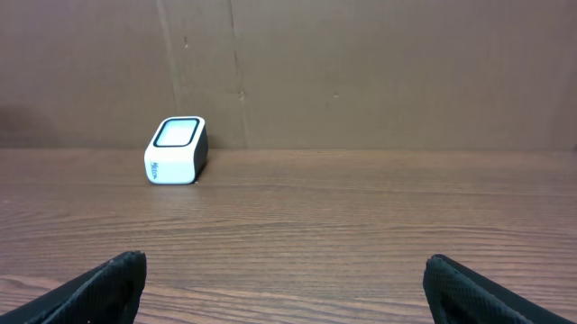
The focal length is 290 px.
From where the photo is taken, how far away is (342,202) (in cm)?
44.4

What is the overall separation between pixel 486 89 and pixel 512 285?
1.243 ft

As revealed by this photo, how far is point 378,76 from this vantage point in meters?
0.551

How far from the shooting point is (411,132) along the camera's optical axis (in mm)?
588

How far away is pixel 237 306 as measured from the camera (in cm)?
29.1

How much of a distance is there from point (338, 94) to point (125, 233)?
1.427 feet

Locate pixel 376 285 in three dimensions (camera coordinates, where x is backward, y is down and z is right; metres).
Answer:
(-0.305, 0.131, 0.095)

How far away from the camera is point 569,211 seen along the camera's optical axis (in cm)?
40.0

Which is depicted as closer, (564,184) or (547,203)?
(547,203)

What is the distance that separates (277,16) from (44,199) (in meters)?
0.516

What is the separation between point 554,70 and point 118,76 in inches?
32.91

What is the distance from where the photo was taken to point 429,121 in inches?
22.61

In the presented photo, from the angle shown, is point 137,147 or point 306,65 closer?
point 306,65

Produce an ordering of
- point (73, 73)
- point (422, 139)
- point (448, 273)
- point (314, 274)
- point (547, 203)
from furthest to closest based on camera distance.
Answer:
point (73, 73)
point (422, 139)
point (547, 203)
point (314, 274)
point (448, 273)

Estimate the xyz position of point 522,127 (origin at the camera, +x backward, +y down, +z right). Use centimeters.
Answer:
(-55.5, -6.5, 45.4)

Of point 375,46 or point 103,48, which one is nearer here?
point 375,46

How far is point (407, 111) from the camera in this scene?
0.571 meters

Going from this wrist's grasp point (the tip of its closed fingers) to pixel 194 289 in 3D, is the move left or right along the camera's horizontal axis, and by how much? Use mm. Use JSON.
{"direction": "left", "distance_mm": 98}

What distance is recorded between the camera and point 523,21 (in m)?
0.484

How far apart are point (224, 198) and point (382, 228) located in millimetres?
244

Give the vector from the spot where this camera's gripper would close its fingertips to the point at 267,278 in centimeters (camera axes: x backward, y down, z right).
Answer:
(-22.7, 9.5, -2.0)

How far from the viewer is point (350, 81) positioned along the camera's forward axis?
562 millimetres

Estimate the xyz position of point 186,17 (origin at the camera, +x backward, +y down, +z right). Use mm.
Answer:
(-551, -273, -189)

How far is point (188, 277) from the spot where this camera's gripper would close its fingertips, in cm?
27.4

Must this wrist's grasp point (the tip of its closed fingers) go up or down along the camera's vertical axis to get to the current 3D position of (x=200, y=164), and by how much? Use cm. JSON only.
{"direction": "up", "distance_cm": 2.9}

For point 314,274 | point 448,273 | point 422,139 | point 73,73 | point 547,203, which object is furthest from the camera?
point 73,73

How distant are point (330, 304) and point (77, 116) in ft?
2.304
